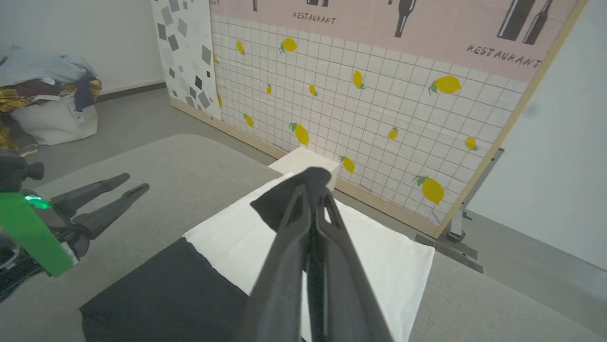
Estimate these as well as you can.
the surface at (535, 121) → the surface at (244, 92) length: 118.9 cm
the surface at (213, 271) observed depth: 34.0 cm
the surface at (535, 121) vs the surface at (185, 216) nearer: the surface at (185, 216)
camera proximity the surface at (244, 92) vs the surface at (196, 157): the surface at (196, 157)
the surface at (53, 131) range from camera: 118.7 cm
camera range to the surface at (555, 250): 87.6 cm
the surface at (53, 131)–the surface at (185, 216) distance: 139.1 cm
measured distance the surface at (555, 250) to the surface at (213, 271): 125.9 cm
